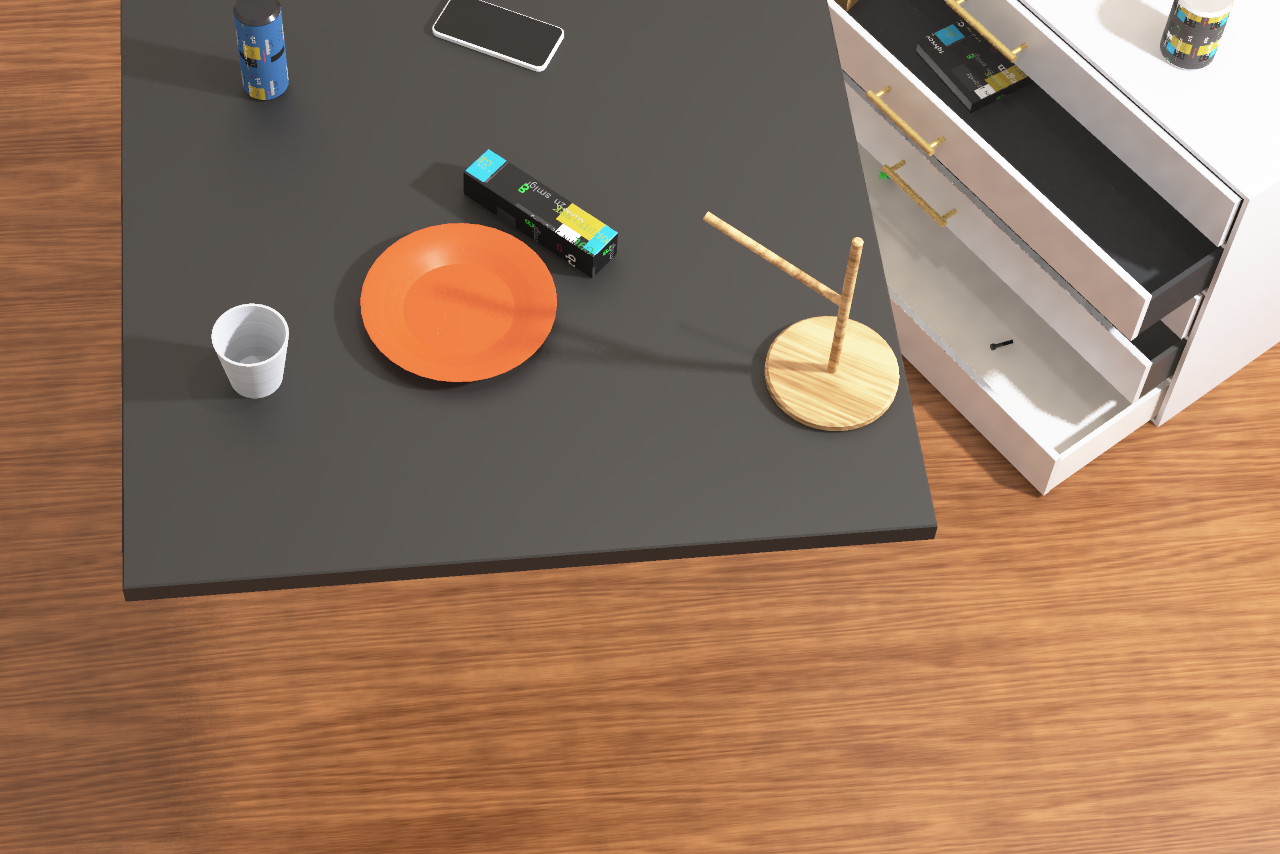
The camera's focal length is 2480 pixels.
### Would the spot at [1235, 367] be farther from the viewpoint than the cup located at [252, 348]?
yes

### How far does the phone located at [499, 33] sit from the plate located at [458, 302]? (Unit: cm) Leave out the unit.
39

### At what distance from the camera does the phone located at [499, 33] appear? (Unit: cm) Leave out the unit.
293

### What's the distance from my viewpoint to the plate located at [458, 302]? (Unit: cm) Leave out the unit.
272

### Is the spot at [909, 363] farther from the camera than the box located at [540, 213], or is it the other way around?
spot at [909, 363]

